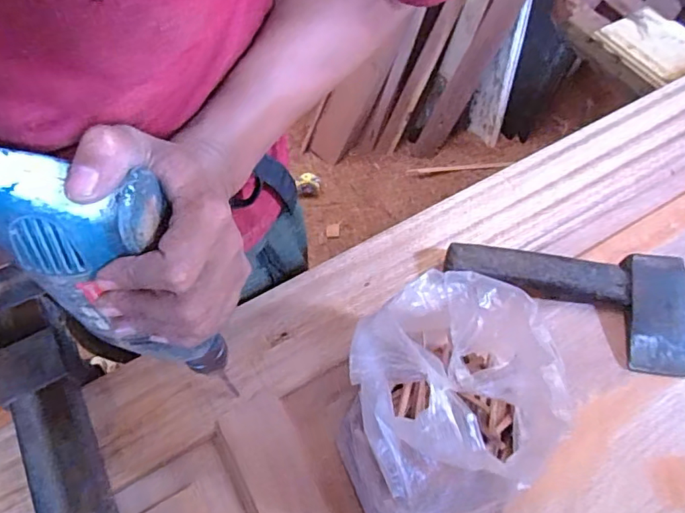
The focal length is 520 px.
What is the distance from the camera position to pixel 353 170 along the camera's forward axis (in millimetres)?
1666

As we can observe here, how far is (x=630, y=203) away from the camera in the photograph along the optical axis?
0.605 metres

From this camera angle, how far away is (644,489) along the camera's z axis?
44.2 cm

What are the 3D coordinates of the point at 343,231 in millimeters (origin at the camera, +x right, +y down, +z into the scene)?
(4, -75, 1540)

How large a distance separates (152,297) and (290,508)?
0.898 feet

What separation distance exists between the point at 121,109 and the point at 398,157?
57.61 inches

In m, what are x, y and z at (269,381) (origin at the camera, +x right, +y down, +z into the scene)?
(-0.069, 0.119, 0.490)

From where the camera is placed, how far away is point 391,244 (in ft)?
1.839

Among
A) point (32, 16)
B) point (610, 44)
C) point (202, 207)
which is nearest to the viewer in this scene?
point (32, 16)

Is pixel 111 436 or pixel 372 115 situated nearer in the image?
pixel 111 436

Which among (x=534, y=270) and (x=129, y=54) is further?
(x=534, y=270)

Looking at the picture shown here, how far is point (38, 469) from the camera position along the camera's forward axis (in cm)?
43.2

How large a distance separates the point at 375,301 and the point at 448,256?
90 millimetres

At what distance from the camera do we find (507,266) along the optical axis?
519 millimetres

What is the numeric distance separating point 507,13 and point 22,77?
1526mm

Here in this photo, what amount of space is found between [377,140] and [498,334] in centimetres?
136.7

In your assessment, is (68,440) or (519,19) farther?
(519,19)

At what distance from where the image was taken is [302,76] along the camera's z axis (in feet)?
1.112

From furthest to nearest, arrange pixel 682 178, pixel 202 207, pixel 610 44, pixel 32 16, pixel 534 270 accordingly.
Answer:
pixel 610 44, pixel 682 178, pixel 534 270, pixel 202 207, pixel 32 16

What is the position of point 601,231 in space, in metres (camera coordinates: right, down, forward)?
(0.296, -0.028, 0.589)

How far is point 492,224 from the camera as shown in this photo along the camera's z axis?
0.571 metres

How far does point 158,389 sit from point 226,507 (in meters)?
0.123

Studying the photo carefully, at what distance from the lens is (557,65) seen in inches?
64.07
